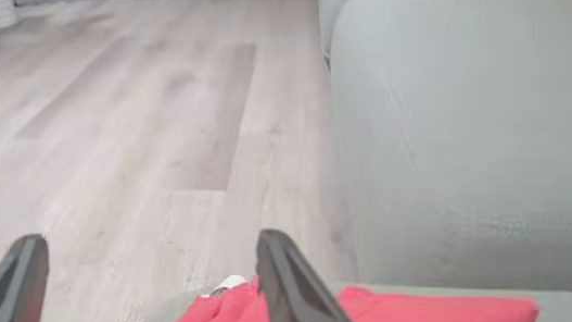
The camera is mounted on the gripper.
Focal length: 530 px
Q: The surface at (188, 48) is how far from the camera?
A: about 239.0 centimeters
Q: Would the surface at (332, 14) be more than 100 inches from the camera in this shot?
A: nope
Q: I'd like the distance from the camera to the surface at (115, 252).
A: about 105.3 centimeters
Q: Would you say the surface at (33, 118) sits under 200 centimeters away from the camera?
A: yep
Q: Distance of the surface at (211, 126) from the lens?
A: about 161.2 centimeters
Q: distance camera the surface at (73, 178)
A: about 133.6 centimeters
